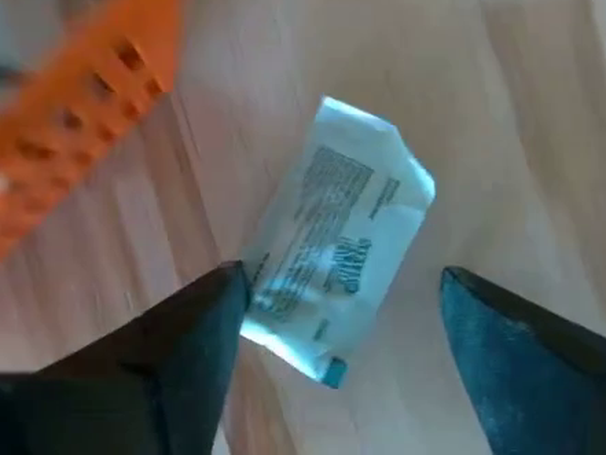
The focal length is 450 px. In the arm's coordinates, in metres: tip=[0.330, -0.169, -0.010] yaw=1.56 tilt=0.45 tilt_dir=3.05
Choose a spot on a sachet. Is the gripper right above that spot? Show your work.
Sachet: pixel (333, 235)
Going straight down, the gripper lands at: (349, 289)
Offset right in the picture ≈ -0.005 m
Offset up in the picture ≈ 0.013 m
Picture right, in the arm's axes = (cos(yaw), sin(yaw)) = (cos(1.56), sin(1.56)) = (0.011, 1.000)
Picture up, in the arm's axes = (-sin(yaw), cos(yaw)) = (-1.000, 0.011)
Move = offset right × picture right + offset up × picture up = -0.005 × (0.011, 1.000) + 0.013 × (-1.000, 0.011) = (-0.013, -0.005) m
Target = tip + move = (0.330, -0.169) + (-0.013, -0.005) = (0.317, -0.174) m
Distance to move = √((-0.013)² + (-0.005)²) = 0.014 m
Lined up (within 0.02 m)? 0.014 < 0.02, so yes
